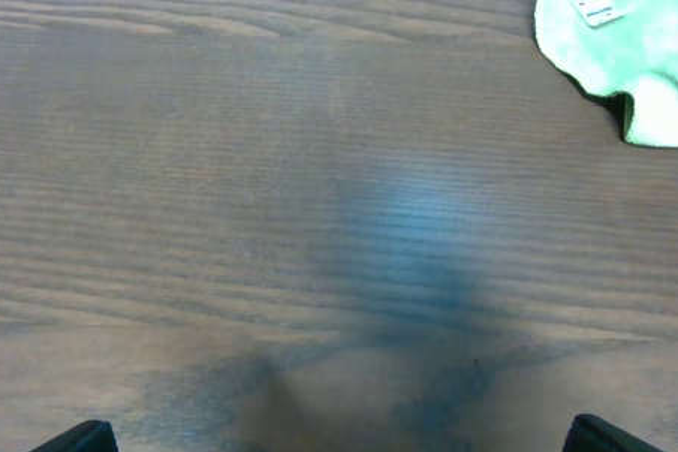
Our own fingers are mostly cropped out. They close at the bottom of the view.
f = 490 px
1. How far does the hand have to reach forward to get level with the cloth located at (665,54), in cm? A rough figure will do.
About 23 cm, forward only.
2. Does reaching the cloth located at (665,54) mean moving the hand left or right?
I'm going with right.
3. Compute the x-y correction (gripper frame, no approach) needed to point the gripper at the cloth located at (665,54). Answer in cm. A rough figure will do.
You'd move 19 cm right and 6 cm up.
